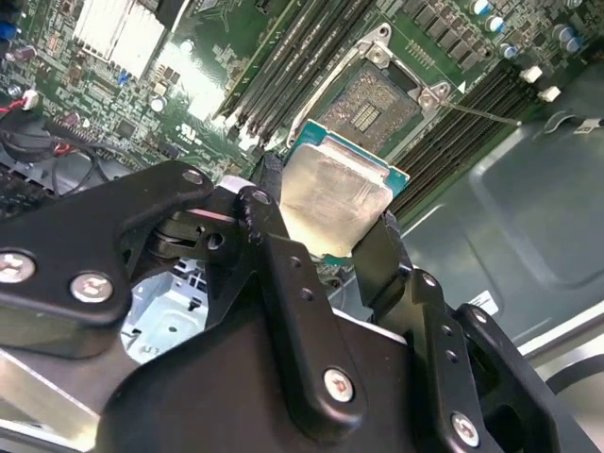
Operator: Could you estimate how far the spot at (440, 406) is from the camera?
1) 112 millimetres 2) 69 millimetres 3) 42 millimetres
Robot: 2
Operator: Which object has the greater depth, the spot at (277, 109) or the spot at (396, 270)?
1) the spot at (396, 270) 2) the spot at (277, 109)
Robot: 2
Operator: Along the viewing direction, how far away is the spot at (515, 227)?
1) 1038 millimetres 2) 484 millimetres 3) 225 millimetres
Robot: 3
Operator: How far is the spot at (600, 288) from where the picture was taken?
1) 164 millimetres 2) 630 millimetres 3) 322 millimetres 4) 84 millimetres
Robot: 1
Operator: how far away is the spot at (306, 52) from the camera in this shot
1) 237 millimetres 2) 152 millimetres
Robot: 1
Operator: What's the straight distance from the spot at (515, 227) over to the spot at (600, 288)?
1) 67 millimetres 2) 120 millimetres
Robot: 1
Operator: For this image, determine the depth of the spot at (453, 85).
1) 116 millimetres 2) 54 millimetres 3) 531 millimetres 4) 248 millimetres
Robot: 4
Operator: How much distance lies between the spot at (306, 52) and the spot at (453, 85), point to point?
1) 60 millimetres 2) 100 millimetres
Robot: 2
